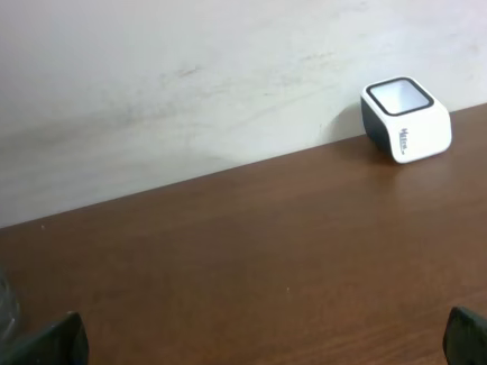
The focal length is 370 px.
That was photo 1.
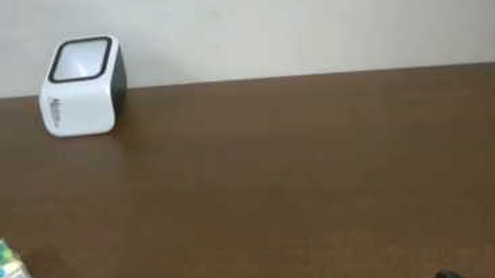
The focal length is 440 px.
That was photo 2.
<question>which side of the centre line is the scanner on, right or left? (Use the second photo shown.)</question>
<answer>Left</answer>
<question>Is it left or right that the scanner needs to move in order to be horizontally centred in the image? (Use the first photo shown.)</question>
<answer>Left</answer>
